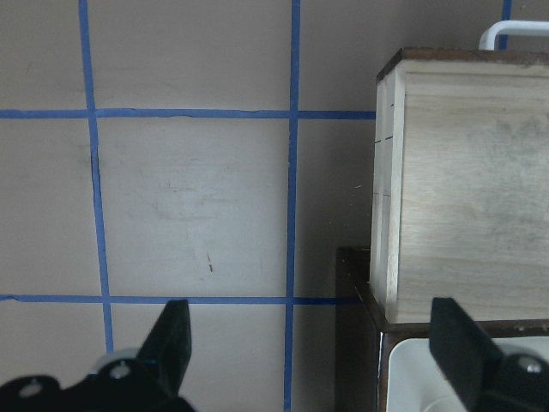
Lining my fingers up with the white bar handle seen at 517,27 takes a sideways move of 18.1 centimetres to the right.
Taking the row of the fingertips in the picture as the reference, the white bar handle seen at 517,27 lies above it.
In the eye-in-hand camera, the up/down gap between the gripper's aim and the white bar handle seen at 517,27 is 14.7 centimetres up.
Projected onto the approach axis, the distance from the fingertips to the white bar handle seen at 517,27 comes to 21.2 centimetres.
